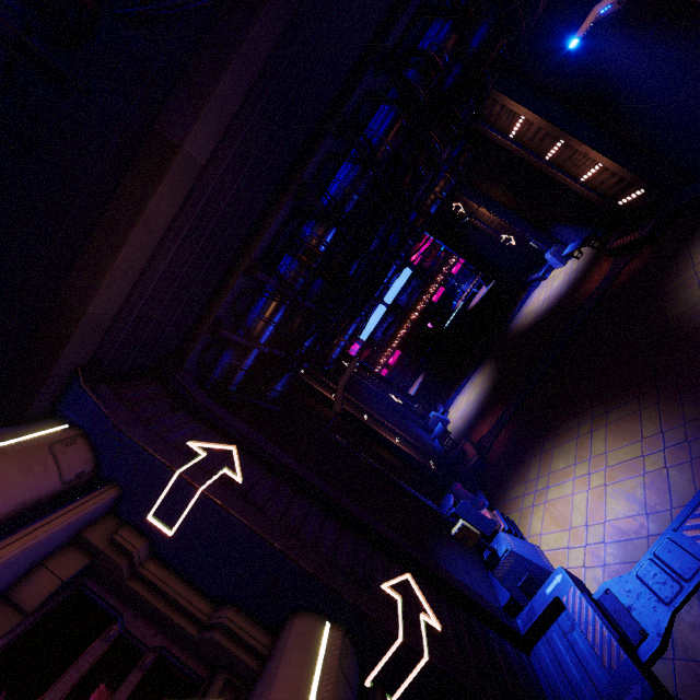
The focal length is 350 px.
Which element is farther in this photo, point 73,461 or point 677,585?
point 677,585

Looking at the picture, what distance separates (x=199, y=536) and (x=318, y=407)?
8.17m

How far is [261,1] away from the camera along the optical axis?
4.21m

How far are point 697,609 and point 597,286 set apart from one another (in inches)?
471

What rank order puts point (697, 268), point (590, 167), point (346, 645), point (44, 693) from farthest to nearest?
point (590, 167), point (697, 268), point (346, 645), point (44, 693)

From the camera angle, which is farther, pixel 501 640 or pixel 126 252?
pixel 501 640

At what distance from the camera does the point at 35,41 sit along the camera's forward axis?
16.0 ft

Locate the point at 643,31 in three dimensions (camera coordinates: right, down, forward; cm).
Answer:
(756, -821, 901)

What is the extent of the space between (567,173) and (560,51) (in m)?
4.68

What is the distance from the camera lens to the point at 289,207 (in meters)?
7.52

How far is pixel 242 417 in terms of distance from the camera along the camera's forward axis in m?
8.67

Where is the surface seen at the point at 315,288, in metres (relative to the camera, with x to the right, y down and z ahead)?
(-0.92, -1.65, 9.37)

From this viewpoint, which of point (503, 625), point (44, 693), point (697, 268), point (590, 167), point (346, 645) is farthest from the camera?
point (590, 167)

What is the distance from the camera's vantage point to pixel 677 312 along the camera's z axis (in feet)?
29.6

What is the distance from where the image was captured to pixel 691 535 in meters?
5.52

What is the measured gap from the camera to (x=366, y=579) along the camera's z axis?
578cm

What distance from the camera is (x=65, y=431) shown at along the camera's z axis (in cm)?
496

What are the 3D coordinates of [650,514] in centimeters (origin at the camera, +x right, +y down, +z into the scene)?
(550, 301, 641)

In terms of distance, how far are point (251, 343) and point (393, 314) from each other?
3367 centimetres

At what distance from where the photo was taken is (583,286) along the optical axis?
50.3 ft

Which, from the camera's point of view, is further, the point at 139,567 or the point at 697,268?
the point at 697,268

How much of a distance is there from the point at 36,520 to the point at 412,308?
171 feet

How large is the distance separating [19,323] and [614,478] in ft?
36.7
